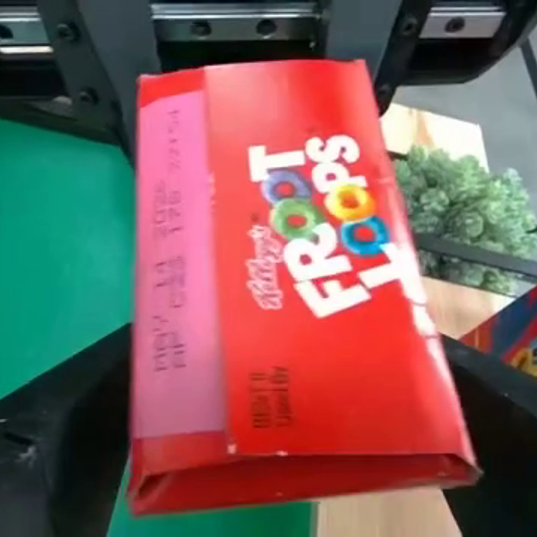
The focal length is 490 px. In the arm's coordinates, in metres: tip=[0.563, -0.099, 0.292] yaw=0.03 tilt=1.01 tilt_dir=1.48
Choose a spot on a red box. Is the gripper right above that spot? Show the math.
Red box: at (294, 407)
Going straight down, the gripper lands at: (284, 349)
Gap right in the picture ~ -0.011 m (as if seen from straight overhead; perspective puts the point's pixel right of the landing spot)
Gap up in the picture ~ -0.030 m
Picture right, in the arm's axes = (cos(yaw), sin(yaw)) = (cos(0.03), sin(0.03)) = (1.000, 0.030)
Picture up, in the arm's axes = (-sin(yaw), cos(yaw)) = (-0.030, 1.000)
Move = gap right * picture right + gap up * picture up = -0.011 * (1.000, 0.030) + (-0.030) * (-0.030, 1.000) = (-0.010, -0.030) m
Target = tip + move = (0.563, -0.099) + (-0.010, -0.030) = (0.553, -0.129) m
Distance to move = sqrt((-0.010)**2 + (-0.030)**2) = 0.032 m
Lined up (within 0.02 m)? 0.032 >= 0.02, so no
